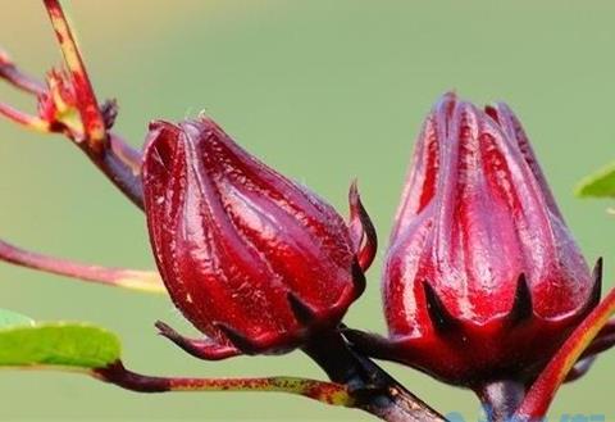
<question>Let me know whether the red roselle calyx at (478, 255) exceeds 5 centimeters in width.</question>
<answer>No</answer>
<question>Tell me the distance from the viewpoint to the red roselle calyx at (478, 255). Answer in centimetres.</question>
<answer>37.8 centimeters</answer>
